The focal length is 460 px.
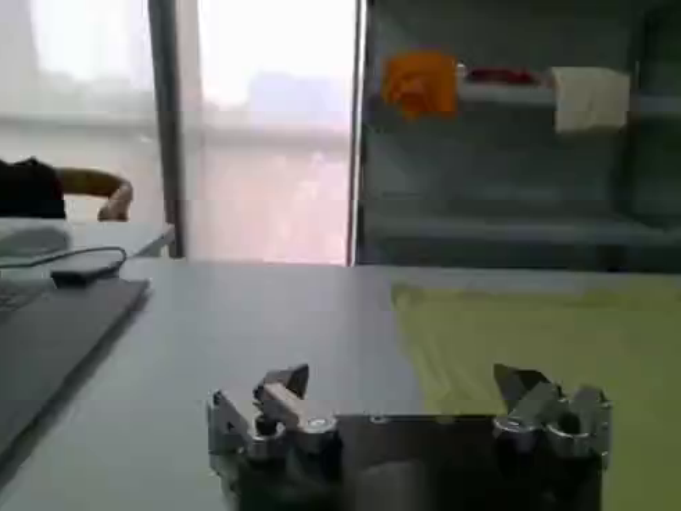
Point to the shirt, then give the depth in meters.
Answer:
(624, 361), 0.434 meters

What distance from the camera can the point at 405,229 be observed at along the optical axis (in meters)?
1.22

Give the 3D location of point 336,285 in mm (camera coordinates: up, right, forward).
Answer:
(-40, -4, 612)

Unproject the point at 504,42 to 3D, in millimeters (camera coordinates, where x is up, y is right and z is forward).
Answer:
(692, 533, 1451)

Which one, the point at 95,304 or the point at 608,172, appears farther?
the point at 608,172

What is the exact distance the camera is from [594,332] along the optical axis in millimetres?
496

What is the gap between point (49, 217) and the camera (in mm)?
1597

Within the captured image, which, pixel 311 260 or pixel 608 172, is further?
pixel 311 260

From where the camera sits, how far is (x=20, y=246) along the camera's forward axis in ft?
2.27

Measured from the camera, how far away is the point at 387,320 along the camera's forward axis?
51.8 centimetres

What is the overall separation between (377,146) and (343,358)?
118.4 centimetres

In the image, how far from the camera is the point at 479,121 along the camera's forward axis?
4.891 feet

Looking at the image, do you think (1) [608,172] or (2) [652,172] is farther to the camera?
(1) [608,172]

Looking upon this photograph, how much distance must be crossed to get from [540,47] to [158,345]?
1.51m

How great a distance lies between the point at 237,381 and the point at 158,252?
0.47 meters

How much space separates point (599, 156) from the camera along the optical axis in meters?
1.52

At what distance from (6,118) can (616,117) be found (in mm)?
2048

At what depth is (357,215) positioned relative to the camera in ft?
3.67
